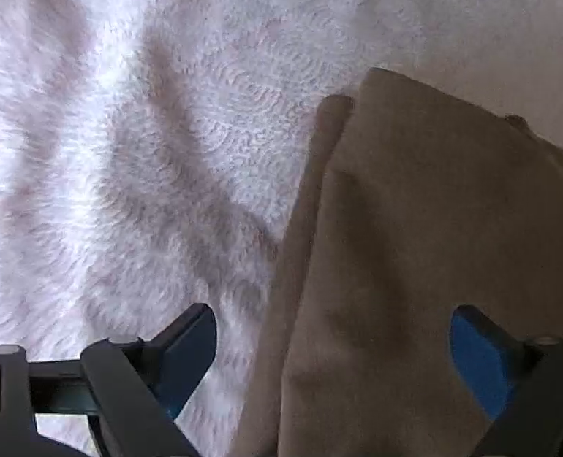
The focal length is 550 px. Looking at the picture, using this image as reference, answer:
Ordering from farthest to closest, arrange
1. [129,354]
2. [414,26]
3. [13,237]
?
1. [414,26]
2. [13,237]
3. [129,354]

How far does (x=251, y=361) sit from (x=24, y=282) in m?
0.081

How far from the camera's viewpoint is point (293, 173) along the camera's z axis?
0.699ft

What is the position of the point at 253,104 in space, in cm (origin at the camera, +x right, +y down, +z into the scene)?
(-1.1, -4.8, 21.0)

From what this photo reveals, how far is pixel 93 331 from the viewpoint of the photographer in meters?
0.166

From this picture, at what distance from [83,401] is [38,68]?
0.129m

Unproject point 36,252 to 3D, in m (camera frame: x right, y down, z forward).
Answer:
(-0.080, 0.009, 0.165)

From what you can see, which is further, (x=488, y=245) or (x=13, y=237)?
(x=488, y=245)

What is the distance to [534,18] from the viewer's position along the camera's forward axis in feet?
1.063

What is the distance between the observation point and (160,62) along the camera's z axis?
196 millimetres

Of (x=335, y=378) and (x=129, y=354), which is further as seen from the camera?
(x=335, y=378)

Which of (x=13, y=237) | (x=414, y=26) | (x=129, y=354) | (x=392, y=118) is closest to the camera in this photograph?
(x=129, y=354)

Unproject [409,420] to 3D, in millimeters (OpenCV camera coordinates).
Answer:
(46, 72, 189)

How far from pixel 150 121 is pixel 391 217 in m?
0.093

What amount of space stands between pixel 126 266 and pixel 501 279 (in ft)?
0.455

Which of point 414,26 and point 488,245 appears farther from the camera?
point 414,26

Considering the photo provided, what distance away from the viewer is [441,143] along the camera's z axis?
0.632ft

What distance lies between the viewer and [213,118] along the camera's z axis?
0.202m

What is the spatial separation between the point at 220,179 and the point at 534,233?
0.410 ft

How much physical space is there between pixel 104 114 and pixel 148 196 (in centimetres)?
3.3

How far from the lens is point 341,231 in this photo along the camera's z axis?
190mm

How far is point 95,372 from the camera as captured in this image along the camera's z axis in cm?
9.1

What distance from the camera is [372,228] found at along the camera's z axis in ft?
0.631
